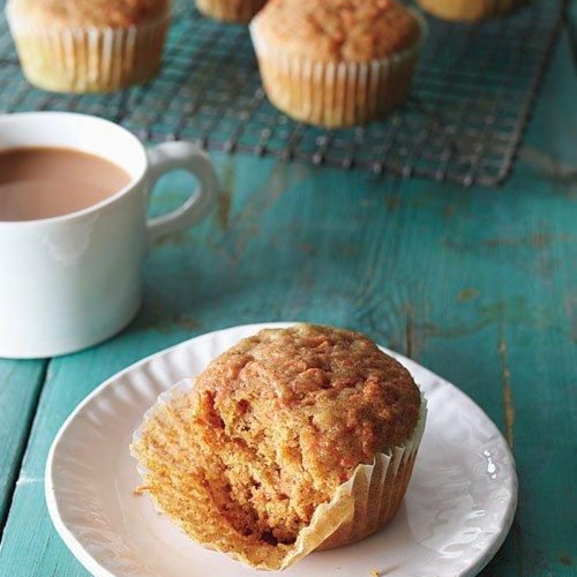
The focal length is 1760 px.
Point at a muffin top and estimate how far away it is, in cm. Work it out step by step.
Pixel: (321, 390)
Opposite edges: (217, 359), (417, 419)
Span in the image = √((417 − 217)² + (419 − 359)²) = 209 px
Physical span ≈ 6.4 cm
Depth = focal length × physical span ÷ span in the image = 1760 × 6.4 ÷ 209 = 53.9 cm
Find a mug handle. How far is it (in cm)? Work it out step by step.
Pixel: (197, 200)
Opposite edges: (180, 228), (183, 141)
Span in the image = √((183 − 180)² + (228 − 141)²) = 87 px
Physical span ≈ 3.4 cm
Depth = focal length × physical span ÷ span in the image = 1760 × 3.4 ÷ 87 = 68.8 cm
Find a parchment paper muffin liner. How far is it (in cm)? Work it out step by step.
Pixel: (326, 519)
Opposite edges: (140, 471), (396, 511)
Span in the image = √((396 − 140)² + (511 − 471)²) = 259 px
Physical span ≈ 7.8 cm
Depth = focal length × physical span ÷ span in the image = 1760 × 7.8 ÷ 259 = 53.0 cm
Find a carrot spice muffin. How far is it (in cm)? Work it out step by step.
Pixel: (284, 444)
Opposite edges: (140, 488), (422, 401)
Span in the image = √((422 − 140)² + (488 − 401)²) = 295 px
Physical span ≈ 9.0 cm
Depth = focal length × physical span ÷ span in the image = 1760 × 9.0 ÷ 295 = 53.7 cm
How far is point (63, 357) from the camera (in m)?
0.651
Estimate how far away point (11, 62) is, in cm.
87.2
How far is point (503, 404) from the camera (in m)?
0.634
